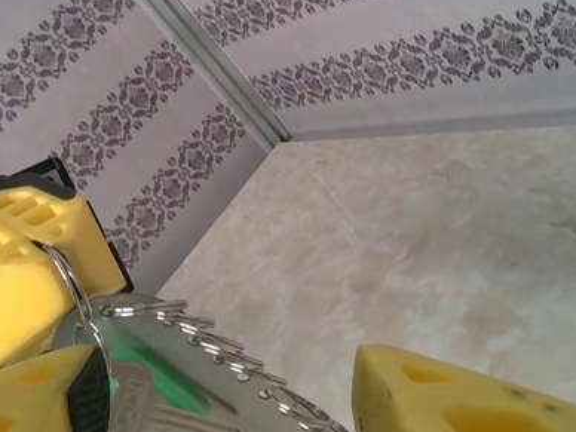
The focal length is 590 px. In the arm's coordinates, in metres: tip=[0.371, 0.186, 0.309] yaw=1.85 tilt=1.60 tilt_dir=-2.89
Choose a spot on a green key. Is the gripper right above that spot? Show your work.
Green key: pixel (149, 422)
Spot straight below the gripper: below the picture
Offset right in the picture ~ -0.051 m
Offset up in the picture ~ 0.041 m
Picture right, in the arm's axes = (cos(yaw), sin(yaw)) = (cos(1.85), sin(1.85)) = (-0.276, 0.961)
Picture up, in the arm's axes = (-sin(yaw), cos(yaw)) = (-0.961, -0.276)
Move = offset right * picture right + offset up * picture up = -0.051 * (-0.276, 0.961) + 0.041 * (-0.961, -0.276) = (-0.025, -0.060) m
New position = tip + move = (0.371, 0.186) + (-0.025, -0.060) = (0.346, 0.126) m
Distance to move = sqrt((-0.025)**2 + (-0.060)**2) = 0.065 m
Lined up (within 0.02 m)? 0.065 >= 0.02, so no
